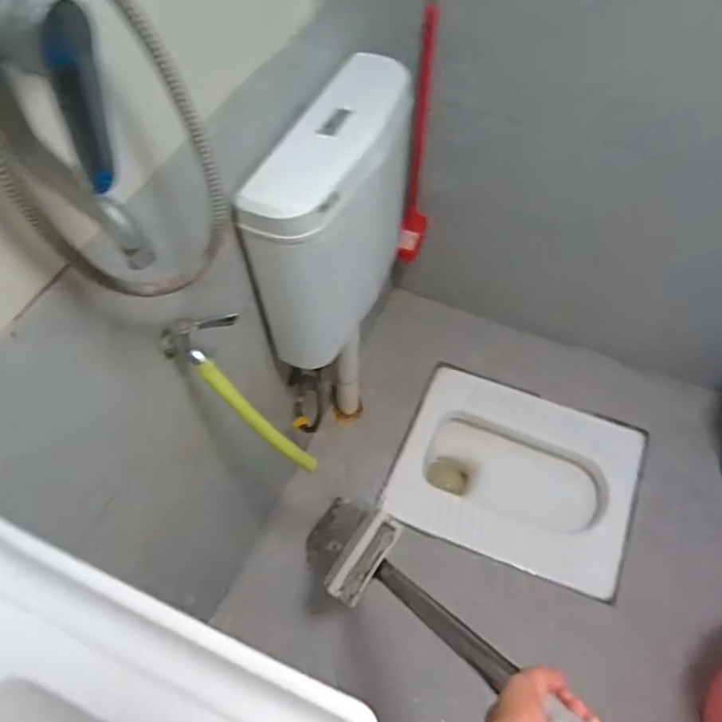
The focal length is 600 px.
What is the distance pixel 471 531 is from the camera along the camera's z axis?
51.84 inches

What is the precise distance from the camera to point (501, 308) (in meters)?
1.511

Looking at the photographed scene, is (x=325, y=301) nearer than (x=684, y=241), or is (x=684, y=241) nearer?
(x=325, y=301)

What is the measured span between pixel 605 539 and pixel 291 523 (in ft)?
2.191

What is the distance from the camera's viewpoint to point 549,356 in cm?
149.9

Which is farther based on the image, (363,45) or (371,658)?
(371,658)

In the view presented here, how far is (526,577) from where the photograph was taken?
123.3cm

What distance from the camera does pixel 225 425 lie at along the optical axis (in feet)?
3.130

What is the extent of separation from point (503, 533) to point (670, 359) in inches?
21.94

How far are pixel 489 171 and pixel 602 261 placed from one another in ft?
1.084

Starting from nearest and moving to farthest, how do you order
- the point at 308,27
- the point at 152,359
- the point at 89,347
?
the point at 89,347 → the point at 152,359 → the point at 308,27

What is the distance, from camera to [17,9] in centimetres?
30.1

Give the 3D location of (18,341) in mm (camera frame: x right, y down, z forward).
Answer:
(-300, -17, 523)

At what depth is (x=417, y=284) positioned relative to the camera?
157.4 centimetres

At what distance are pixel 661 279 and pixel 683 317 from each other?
98mm

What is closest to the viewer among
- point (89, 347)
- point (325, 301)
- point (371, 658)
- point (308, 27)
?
point (89, 347)

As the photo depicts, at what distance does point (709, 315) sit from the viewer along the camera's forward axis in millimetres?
1294

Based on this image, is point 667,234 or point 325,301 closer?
point 325,301

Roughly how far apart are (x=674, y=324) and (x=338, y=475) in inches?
32.55

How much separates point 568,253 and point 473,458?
535 millimetres

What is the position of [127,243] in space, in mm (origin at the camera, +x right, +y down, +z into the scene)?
(-172, -86, 438)

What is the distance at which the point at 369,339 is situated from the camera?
5.015 feet

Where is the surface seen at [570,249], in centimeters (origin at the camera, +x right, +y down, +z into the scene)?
(48.5, -25.9, 137.8)
